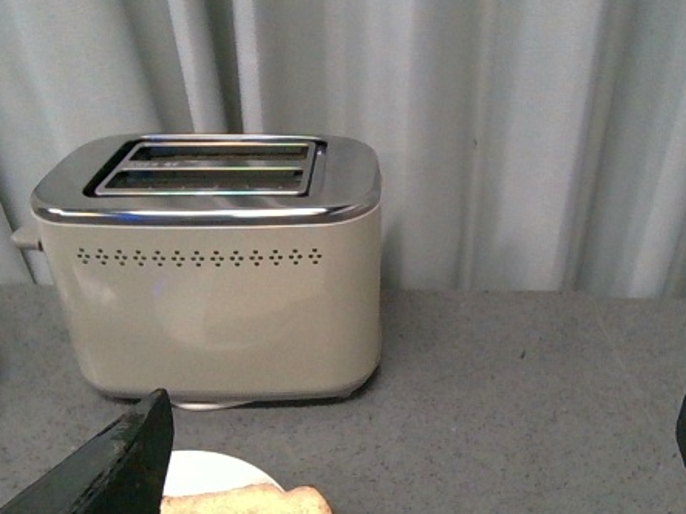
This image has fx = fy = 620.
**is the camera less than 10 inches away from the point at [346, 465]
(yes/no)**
no

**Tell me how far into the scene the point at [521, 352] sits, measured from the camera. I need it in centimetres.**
56.3

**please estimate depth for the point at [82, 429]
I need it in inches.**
19.4

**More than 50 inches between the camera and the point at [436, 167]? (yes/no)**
no

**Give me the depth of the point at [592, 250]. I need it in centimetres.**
67.3

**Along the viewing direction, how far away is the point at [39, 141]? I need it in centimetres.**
62.8

